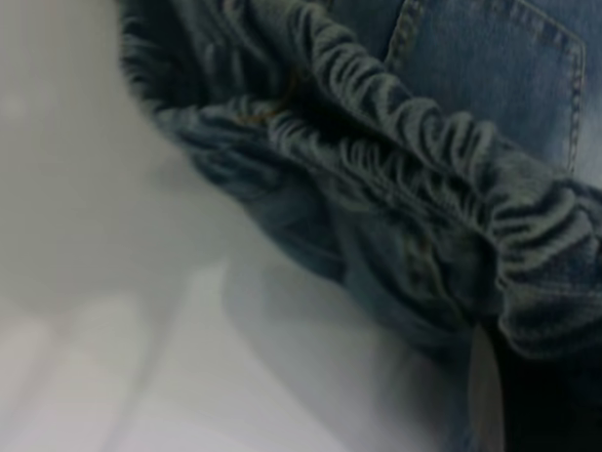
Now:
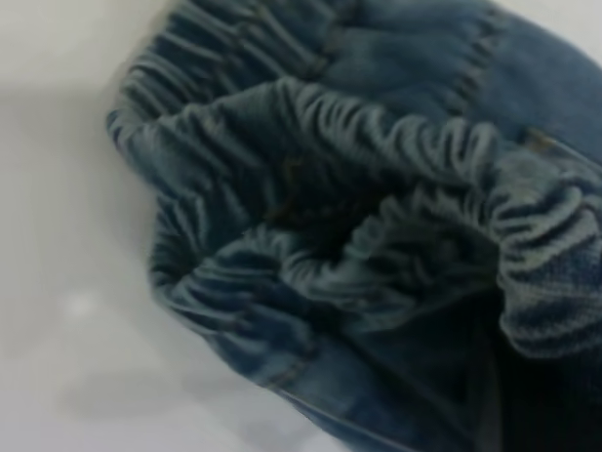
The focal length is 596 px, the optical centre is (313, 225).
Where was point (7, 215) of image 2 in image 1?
out of view
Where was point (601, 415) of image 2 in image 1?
on the gripper
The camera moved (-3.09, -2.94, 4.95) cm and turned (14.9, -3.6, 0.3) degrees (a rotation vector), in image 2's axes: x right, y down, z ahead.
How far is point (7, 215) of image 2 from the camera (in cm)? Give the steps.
In image 1: out of view, so can't triangulate
Depth by eye ≈ 13.2 cm
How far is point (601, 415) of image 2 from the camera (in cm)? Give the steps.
In image 1: it moves with the camera, so can't triangulate
Depth by eye ≈ 9.5 cm
